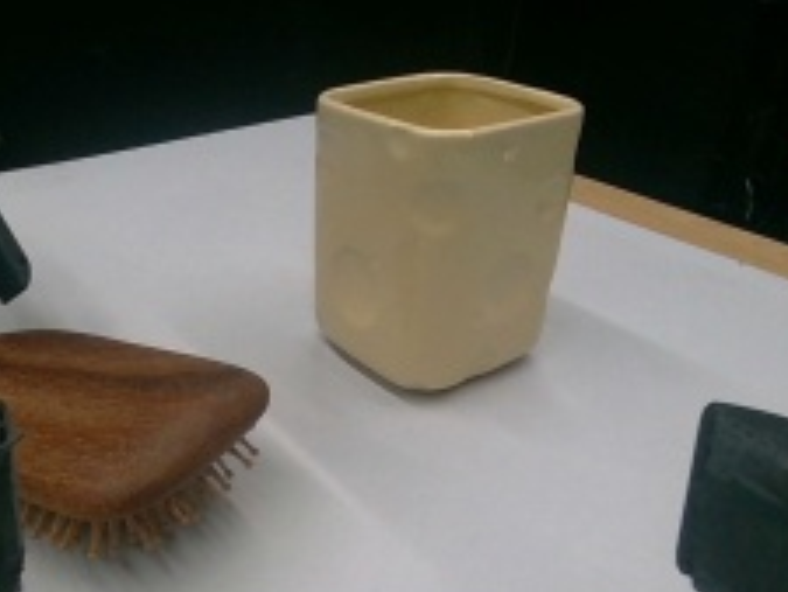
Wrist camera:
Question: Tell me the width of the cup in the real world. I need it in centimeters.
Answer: 9.7 centimetres

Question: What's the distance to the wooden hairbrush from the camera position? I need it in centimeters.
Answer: 22.3 centimetres

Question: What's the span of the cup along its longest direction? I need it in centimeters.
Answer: 13.8 centimetres

